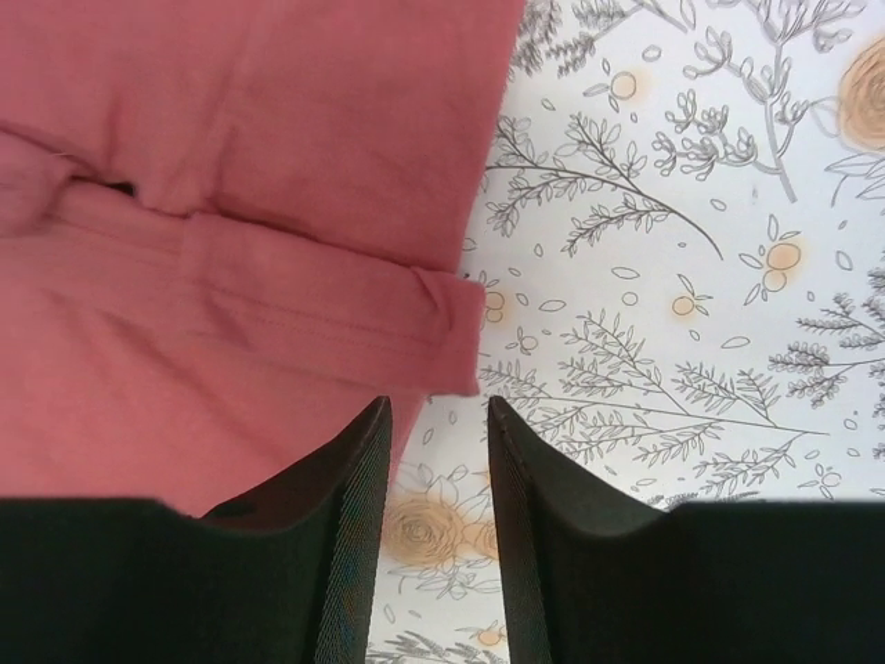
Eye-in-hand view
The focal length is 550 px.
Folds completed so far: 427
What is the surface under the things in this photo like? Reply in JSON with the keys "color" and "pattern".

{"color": "white", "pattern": "line-drawn leaves and branches with orange flowers and berries"}

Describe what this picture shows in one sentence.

A coral-red piece of fabric with a folded, stitched strip lies on a white surface with a floral and leaf print, with two dark gripper fingers reaching in from the bottom.

Straight-line distance, gripper fingertips to the point located at 416,325? I need it in cm. Roughly is fine.

6 centimeters

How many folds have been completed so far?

427 folds

